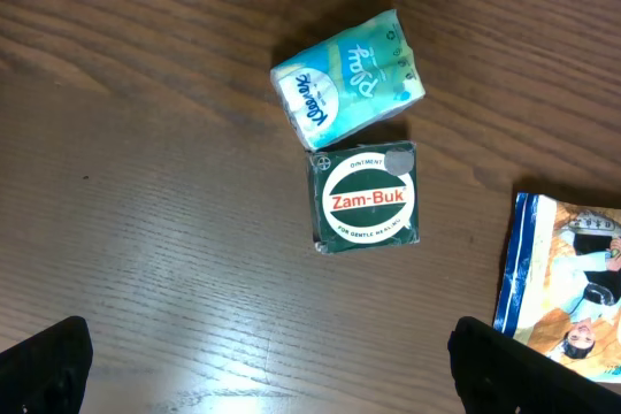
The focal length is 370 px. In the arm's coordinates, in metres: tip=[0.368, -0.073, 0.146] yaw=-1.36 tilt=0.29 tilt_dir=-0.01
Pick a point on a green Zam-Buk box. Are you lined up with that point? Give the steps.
Green Zam-Buk box: pixel (362, 185)
Spot straight below the gripper: (251, 218)
Offset right in the picture ≈ 0.067 m
Offset up in the picture ≈ 0.025 m
Picture right, in the arm's axes = (cos(yaw), sin(yaw)) = (cos(-1.36), sin(-1.36)) = (0.209, -0.978)
Picture up, in the arm's axes = (-sin(yaw), cos(yaw)) = (0.978, 0.209)
Move = offset right × picture right + offset up × picture up = 0.067 × (0.209, -0.978) + 0.025 × (0.978, 0.209) = (0.038, -0.060) m
New position = tip + move = (0.368, -0.073) + (0.038, -0.060) = (0.406, -0.133) m
Distance to move = √(0.038² + (-0.060)²) = 0.071 m
Lined up (within 0.02 m)? 0.071 ≥ 0.02, so no
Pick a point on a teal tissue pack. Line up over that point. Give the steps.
Teal tissue pack: pixel (347, 82)
Spot straight below the gripper: (251, 218)
Offset right in the picture ≈ 0.051 m
Offset up in the picture ≈ 0.082 m
Picture right, in the arm's axes = (cos(yaw), sin(yaw)) = (cos(-1.36), sin(-1.36)) = (0.209, -0.978)
Picture up, in the arm's axes = (-sin(yaw), cos(yaw)) = (0.978, 0.209)
Move = offset right × picture right + offset up × picture up = 0.051 × (0.209, -0.978) + 0.082 × (0.978, 0.209) = (0.091, -0.033) m
New position = tip + move = (0.368, -0.073) + (0.091, -0.033) = (0.459, -0.106) m
Distance to move = √(0.091² + (-0.033)²) = 0.097 m
Already lined up (within 0.02 m)? 0.097 ≥ 0.02, so no
